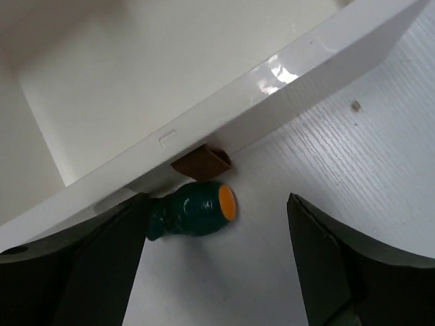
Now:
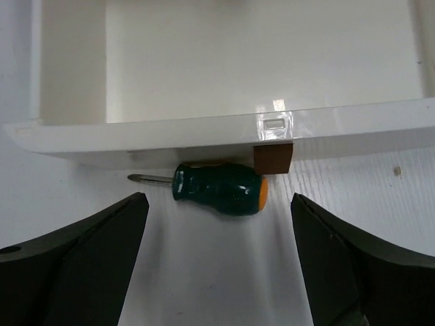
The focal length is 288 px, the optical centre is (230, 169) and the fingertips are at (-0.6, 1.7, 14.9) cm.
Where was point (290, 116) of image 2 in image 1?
[177, 123]
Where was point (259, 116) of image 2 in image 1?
[152, 137]
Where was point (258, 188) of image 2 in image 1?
[217, 198]
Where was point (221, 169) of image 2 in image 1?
[177, 193]
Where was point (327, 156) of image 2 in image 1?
[269, 130]
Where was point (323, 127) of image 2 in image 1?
[212, 120]
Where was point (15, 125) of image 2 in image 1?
out of view
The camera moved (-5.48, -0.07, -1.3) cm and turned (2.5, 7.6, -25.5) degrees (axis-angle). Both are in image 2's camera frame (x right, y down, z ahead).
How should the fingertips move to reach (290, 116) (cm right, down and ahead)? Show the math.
Match in image 1: (177, 123)
Lens distortion: small
With the camera's turn undone = (177, 123) rotated by (-2.5, -7.6, 25.5) degrees = (161, 107)
Disparity in x = 161 − 290 = -129 px
Pixels from centre = 161 − 230 = -69 px
Depth = (focal length × move right − pixels from centre × move ahead) ÷ disparity = (288 × (-5.48) − (-69) × (-1.3)) ÷ (-129) = (-1578.24 − 89.7) ÷ (-129) = -1667.94 ÷ (-129) = 12.9 cm
Right of the camera = (x − centre x) × depth ÷ focal length = (290 − 230) × 12.9 ÷ 288 = 2.7 cm
Down from the camera = (y − centre y) × depth ÷ focal length = (116 − 169) × 12.9 ÷ 288 = -2.4 cm
Offset = (right, down, depth) − fingertips = (2.7, -2.4, 12.9) − (-0.6, 1.7, 14.9) = (3.3, -4.1, -2.0) cm
Between the fingers? no
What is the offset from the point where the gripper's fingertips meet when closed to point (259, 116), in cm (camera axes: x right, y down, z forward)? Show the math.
Match in image 1: (152, 137)
Lens distortion: small
With the camera's turn undone = (152, 137) rotated by (-2.5, -7.6, 25.5) degrees = (131, 108)
Disparity in x = 131 − 259 = -128 px
Pixels from centre = 131 − 230 = -99 px
Depth = (focal length × move right − pixels from centre × move ahead) ÷ disparity = (288 × (-5.48) − (-99) × (-1.3)) ÷ (-128) = (-1578.24 − 128.7) ÷ (-128) = -1706.94 ÷ (-128) = 13.3 cm
Right of the camera = (x − centre x) × depth ÷ focal length = (259 − 230) × 13.3 ÷ 288 = 1.3 cm
Down from the camera = (y − centre y) × depth ÷ focal length = (116 − 169) × 13.3 ÷ 288 = -2.4 cm
Offset = (right, down, depth) − fingertips = (1.3, -2.4, 13.3) − (-0.6, 1.7, 14.9) = (1.9, -4.1, -1.6) cm
Between the fingers? no
